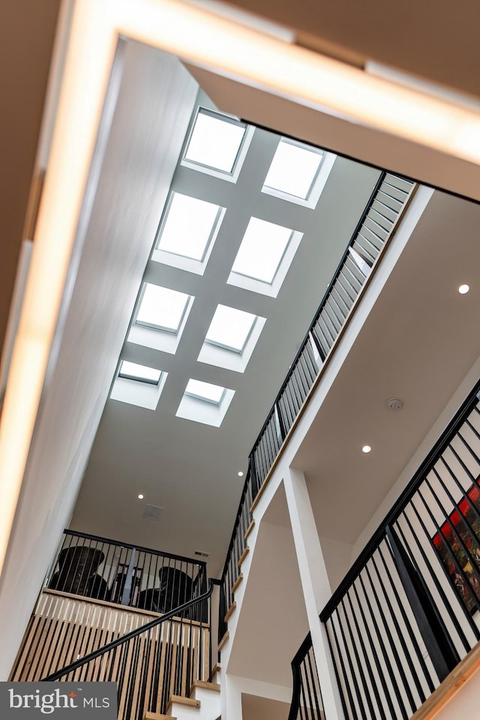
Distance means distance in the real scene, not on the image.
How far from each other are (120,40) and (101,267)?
1402mm

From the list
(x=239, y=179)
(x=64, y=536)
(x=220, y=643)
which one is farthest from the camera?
(x=64, y=536)

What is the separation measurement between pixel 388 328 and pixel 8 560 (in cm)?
351

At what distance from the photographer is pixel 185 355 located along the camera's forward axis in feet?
29.3

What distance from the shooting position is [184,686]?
237 inches

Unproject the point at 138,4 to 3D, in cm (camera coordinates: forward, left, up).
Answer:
(103, 20, 70)

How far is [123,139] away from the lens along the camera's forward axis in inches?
74.5

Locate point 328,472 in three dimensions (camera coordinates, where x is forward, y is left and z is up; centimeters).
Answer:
(557, -94, -119)

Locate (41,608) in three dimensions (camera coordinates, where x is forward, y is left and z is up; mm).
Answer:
(6867, 2598, -3257)

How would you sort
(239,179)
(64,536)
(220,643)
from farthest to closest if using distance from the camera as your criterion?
(64,536), (239,179), (220,643)

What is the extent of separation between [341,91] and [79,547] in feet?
33.5

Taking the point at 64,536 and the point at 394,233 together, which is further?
the point at 64,536

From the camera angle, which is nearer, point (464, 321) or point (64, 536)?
point (464, 321)

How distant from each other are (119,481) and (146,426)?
1.42 m

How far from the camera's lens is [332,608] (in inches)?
156

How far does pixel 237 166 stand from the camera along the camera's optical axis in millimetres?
7445

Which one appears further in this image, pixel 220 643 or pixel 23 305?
pixel 220 643

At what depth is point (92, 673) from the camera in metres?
5.84

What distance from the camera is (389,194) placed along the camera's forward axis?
5539mm

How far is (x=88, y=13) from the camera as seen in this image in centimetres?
101

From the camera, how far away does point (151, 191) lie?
396 cm

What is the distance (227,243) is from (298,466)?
3.77 m

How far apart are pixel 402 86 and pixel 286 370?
318 inches
